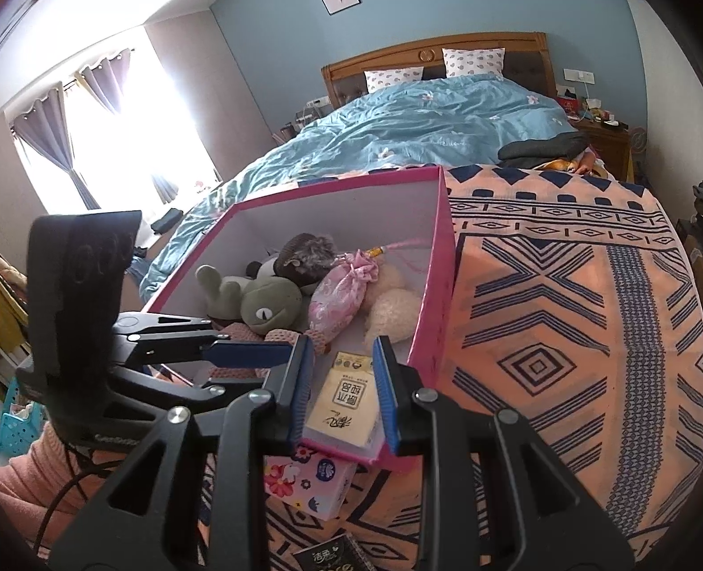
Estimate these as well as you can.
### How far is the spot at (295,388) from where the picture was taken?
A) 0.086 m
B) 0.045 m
A) 0.086 m

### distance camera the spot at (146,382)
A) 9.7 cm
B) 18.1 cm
A) 9.7 cm

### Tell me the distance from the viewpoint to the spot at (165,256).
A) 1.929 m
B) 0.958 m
B) 0.958 m

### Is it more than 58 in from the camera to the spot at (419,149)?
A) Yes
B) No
B) No

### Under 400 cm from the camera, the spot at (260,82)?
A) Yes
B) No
A) Yes

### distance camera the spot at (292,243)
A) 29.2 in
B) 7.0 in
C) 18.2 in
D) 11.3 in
D) 11.3 in

